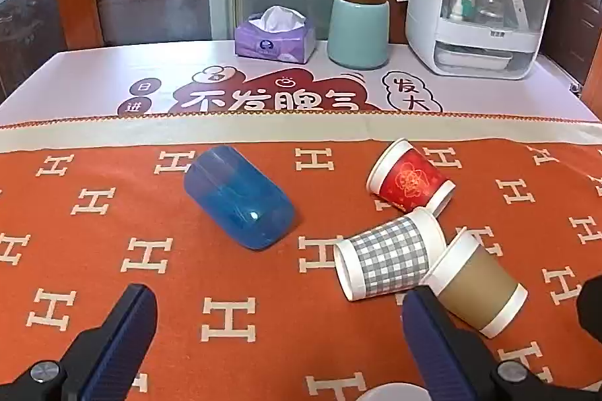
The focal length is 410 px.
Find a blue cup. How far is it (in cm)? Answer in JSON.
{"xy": [234, 193], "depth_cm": 38.9}
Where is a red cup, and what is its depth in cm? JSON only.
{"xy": [403, 178], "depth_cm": 40.7}
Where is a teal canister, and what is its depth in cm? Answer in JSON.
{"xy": [359, 26], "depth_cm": 66.6}
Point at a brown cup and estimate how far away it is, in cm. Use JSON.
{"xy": [469, 282], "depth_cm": 30.2}
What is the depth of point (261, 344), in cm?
32.2
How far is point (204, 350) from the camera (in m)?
0.32
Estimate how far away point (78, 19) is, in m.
0.78
